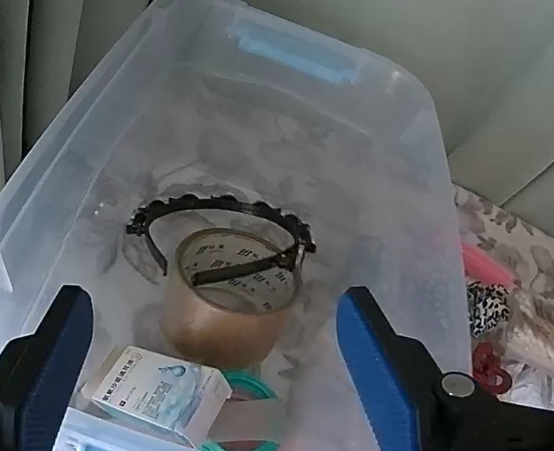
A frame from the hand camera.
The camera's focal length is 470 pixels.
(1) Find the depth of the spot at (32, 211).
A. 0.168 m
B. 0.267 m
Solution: A
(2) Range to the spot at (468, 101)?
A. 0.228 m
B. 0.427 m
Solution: B
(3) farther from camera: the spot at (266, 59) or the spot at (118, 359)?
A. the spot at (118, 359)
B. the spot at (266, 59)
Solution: B
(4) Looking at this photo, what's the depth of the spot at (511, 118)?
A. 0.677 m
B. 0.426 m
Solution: B
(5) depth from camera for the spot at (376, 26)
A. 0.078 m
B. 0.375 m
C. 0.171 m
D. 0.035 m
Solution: B
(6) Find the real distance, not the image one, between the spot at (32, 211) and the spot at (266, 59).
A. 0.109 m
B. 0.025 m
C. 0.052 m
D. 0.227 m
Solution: D
